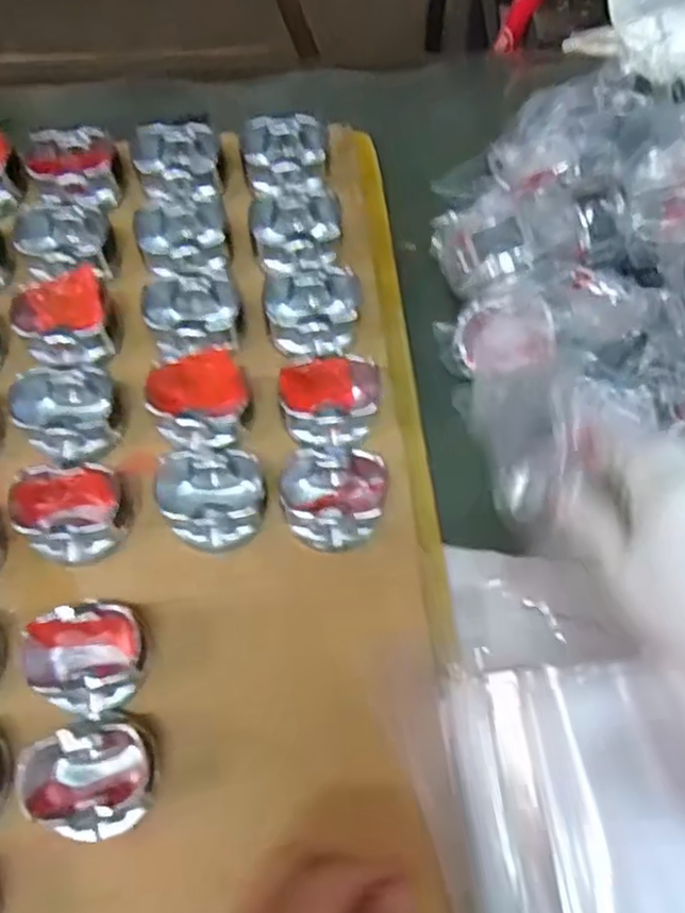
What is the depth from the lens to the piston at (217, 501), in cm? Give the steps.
Opposite edges: (155, 499), (267, 499)
Actual size across the line of sight ≈ 7.7 cm
Size in pixels = 267 − 155 = 112 px
Focal length ≈ 750 px
Distance = focal length × actual size / size in pixels = 750 × 7.7 / 112 = 51.6 cm
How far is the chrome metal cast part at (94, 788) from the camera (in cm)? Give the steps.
Opposite edges: (16, 778), (155, 778)
Actual size across the line of sight ≈ 8.2 cm
Size in pixels = 155 − 16 = 139 px
Distance = focal length × actual size / size in pixels = 750 × 8.2 / 139 = 44.2 cm
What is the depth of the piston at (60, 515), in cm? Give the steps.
Opposite edges: (7, 515), (129, 515)
Actual size across the line of sight ≈ 8.1 cm
Size in pixels = 129 − 7 = 122 px
Distance = focal length × actual size / size in pixels = 750 × 8.1 / 122 = 49.8 cm
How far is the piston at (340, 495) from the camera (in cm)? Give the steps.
Opposite edges: (279, 497), (387, 497)
Actual size across the line of sight ≈ 7.3 cm
Size in pixels = 387 − 279 = 108 px
Distance = focal length × actual size / size in pixels = 750 × 7.3 / 108 = 50.7 cm
